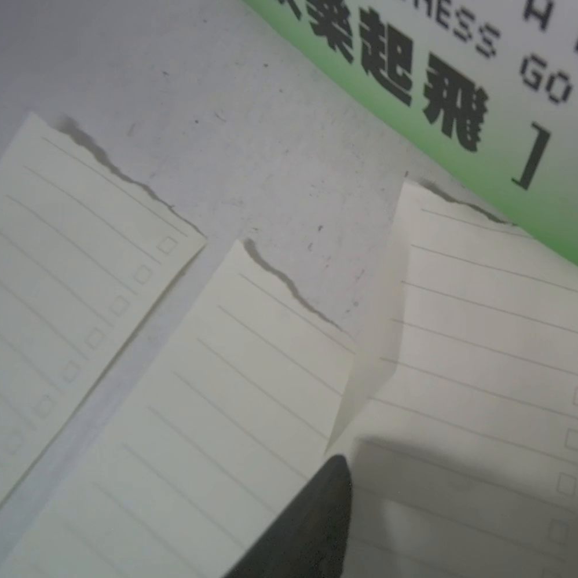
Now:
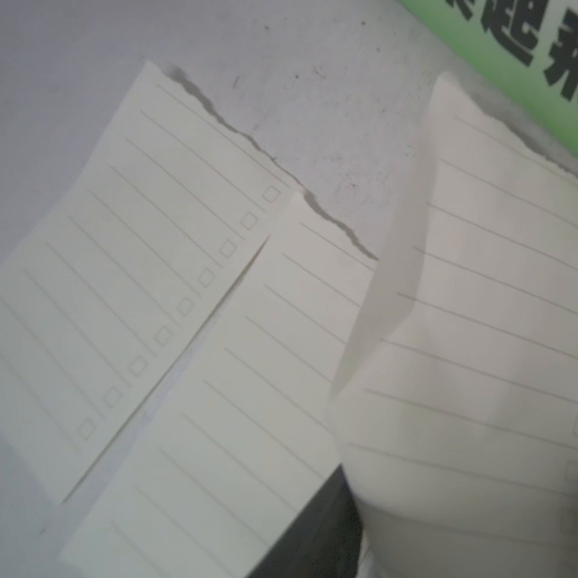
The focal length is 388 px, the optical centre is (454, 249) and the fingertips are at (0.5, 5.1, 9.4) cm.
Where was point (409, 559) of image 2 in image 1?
out of view
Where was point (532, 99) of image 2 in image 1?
[421, 137]
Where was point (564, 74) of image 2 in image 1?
[440, 113]
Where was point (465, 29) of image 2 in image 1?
[351, 72]
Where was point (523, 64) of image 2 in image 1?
[405, 104]
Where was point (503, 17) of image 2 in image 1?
[379, 60]
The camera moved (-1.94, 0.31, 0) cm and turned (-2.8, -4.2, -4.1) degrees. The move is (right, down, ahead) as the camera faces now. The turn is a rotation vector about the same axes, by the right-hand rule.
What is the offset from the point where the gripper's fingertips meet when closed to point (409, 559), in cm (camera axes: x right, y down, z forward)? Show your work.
Match in image 1: out of view, so can't triangulate
Estimated depth ~ 8.7 cm
Right of the camera ~ -1.0 cm
Down from the camera ~ 6.5 cm
Offset = (right, down, depth) - fingertips = (-1.0, 6.5, 8.7) - (0.5, 5.1, 9.4) = (-1.5, 1.4, -0.7) cm
Between the fingers? yes
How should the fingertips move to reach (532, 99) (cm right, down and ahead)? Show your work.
Match in image 1: (421, 137)
Lens distortion: small
Corrected for the turn = (421, 137) rotated by (2.8, 4.2, 4.1) degrees = (458, 115)
Parallax in x = 458 - 532 = -74 px
Pixels from centre = 458 - 454 = 4 px
Depth = (focal length * move right - pixels from centre * move ahead) / parallax = (388 * (-1.94) - 4 * 0) / (-74) = (-752.72 - 0) / (-74) = -752.72 / (-74) = 10.2 cm
Right of the camera ~ 2.1 cm
Down from the camera ~ -3.7 cm
Offset = (right, down, depth) - fingertips = (2.1, -3.7, 10.2) - (0.5, 5.1, 9.4) = (1.6, -8.8, 0.8) cm
Between the fingers? no
